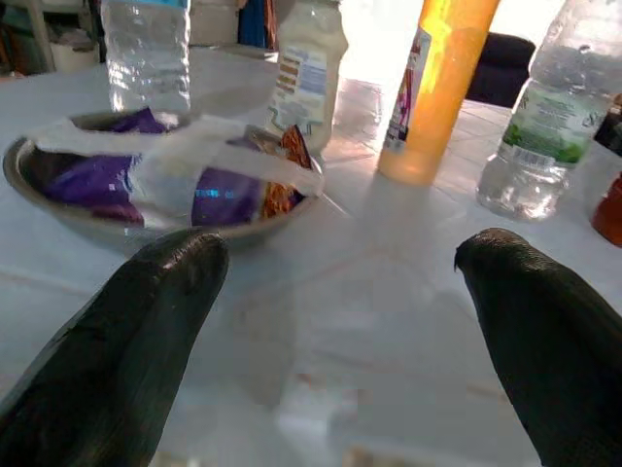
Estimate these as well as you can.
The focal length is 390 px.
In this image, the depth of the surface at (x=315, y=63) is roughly 0.308 m.
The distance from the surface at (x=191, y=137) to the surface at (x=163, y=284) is 0.160 m.
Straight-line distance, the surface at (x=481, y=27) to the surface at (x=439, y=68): 0.037 m.
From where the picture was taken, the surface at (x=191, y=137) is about 0.213 m away.
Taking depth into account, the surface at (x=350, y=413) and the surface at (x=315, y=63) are 0.256 m apart.
